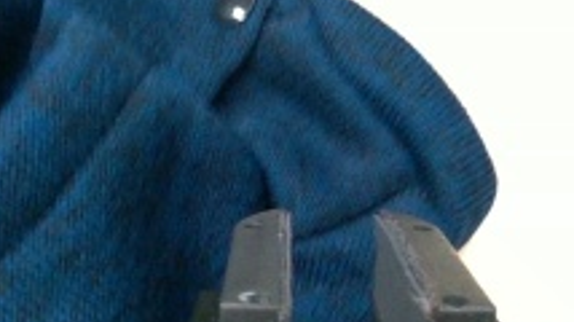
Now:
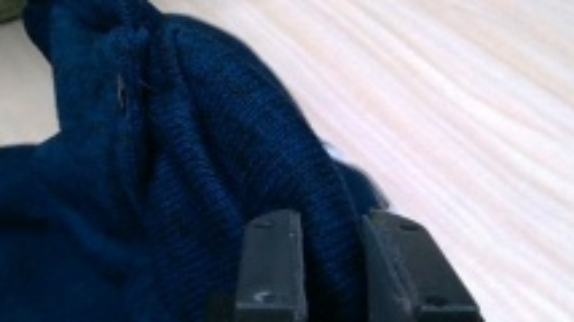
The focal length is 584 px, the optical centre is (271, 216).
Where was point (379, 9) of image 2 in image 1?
out of view
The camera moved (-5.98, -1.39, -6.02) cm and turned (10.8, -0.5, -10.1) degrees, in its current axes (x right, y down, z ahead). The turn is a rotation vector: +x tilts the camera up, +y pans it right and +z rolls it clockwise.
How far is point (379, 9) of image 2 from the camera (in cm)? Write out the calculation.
Match in image 1: out of view, so can't triangulate
Depth by eye ≈ 35.4 cm
